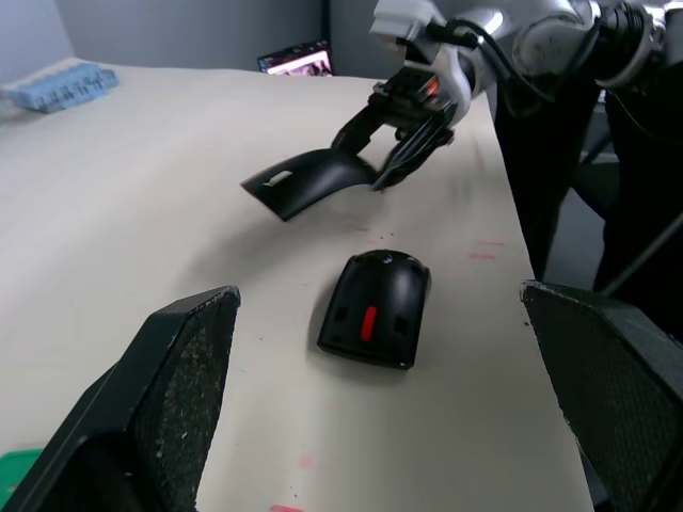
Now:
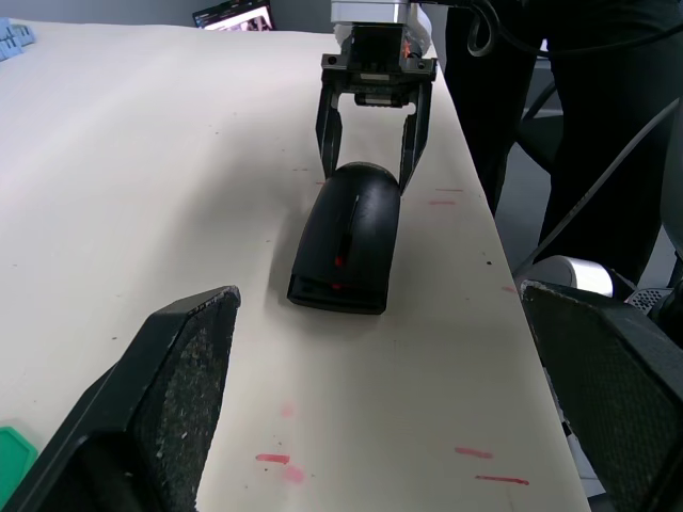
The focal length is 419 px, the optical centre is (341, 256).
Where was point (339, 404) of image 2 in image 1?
[359, 460]
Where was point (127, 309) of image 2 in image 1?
hidden
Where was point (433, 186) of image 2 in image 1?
[474, 237]
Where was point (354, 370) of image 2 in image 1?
[377, 425]
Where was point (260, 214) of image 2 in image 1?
[300, 257]
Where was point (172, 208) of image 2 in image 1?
[219, 246]
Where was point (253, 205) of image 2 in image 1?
[294, 247]
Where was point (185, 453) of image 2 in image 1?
on the gripper
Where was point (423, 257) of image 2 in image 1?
[457, 311]
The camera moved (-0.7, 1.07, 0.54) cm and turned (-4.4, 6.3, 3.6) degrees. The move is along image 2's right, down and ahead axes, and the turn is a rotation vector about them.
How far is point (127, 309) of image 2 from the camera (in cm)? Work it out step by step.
In image 1: hidden, so can't triangulate
Depth ~ 24.2 cm
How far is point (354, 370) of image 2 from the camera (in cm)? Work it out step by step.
In image 1: (377, 425)
Lens distortion: small
With the camera's turn undone = (377, 425) rotated by (4.4, -6.3, -3.6) degrees = (340, 387)
Shift in y = 387 - 370 = 17 px
Pixels from centre = 387 - 256 = 131 px
Depth = (focal length * move down - pixels from centre * move ahead) / shift = (419 * 1.07 - 131 * 0.54) / 17 = (448.33 - 70.74) / 17 = 377.59 / 17 = 22.2 cm
